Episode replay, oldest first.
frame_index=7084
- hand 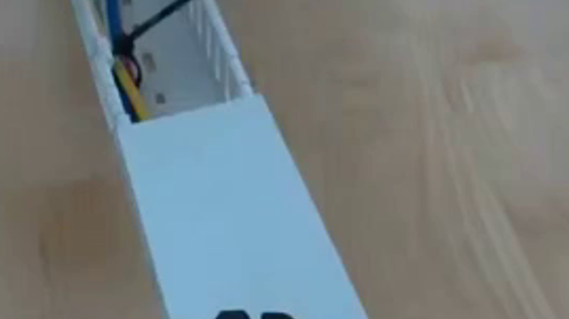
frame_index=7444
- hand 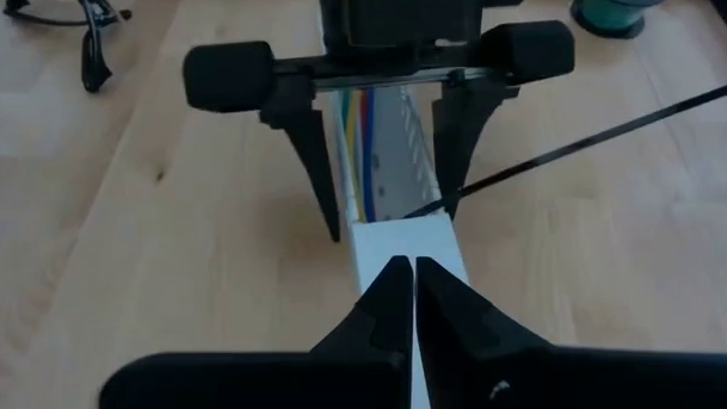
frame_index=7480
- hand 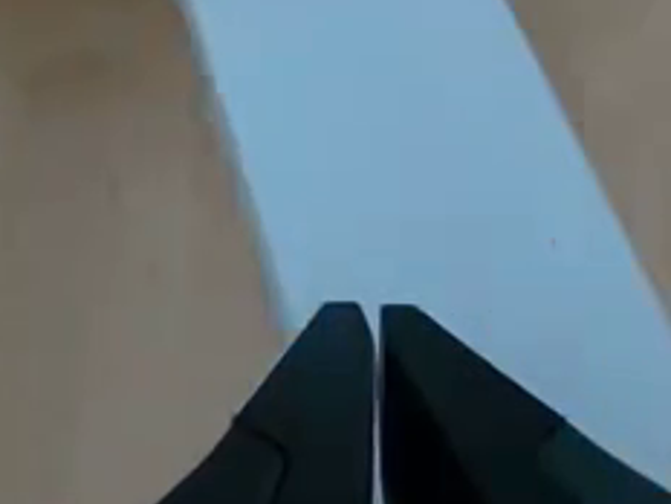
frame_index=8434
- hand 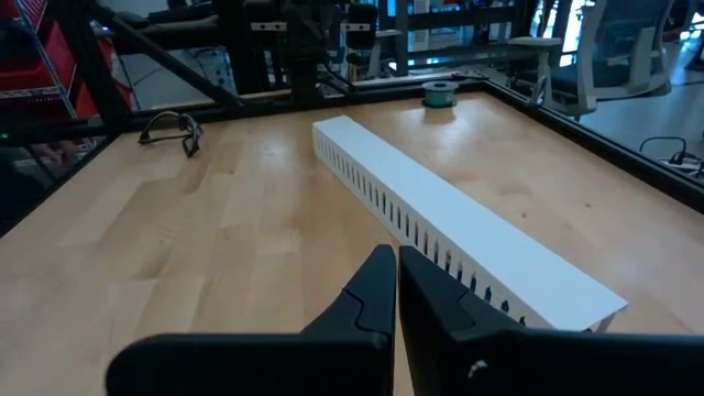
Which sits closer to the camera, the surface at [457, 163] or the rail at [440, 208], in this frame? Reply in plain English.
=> Closer: the rail at [440, 208]
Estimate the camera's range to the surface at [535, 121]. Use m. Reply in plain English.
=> That's 0.591 m.
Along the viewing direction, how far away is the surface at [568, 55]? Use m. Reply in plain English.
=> That's 1.814 m.
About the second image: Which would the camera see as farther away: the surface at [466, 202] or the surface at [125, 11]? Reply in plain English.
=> the surface at [125, 11]
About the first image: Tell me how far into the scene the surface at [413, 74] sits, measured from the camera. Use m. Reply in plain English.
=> Approximately 0.316 m.
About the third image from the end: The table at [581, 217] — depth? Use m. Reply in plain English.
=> The table at [581, 217] sits about 0.253 m away.
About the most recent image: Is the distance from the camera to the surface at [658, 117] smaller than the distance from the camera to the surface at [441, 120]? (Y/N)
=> N
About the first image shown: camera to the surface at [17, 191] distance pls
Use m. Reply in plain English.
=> 0.269 m from the camera.
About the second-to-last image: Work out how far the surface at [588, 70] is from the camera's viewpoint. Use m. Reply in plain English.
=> It's 0.209 m away.
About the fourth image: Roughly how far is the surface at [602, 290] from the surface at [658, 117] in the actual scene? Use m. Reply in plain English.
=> approx 2.936 m
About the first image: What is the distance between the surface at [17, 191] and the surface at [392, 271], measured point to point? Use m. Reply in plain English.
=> Looks like 0.148 m.
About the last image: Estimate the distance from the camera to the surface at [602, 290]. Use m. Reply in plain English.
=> It's about 0.212 m away.
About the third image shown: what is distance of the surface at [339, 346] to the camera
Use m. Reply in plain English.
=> Roughly 0.094 m.
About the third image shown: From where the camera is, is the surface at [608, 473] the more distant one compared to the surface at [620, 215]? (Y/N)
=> N
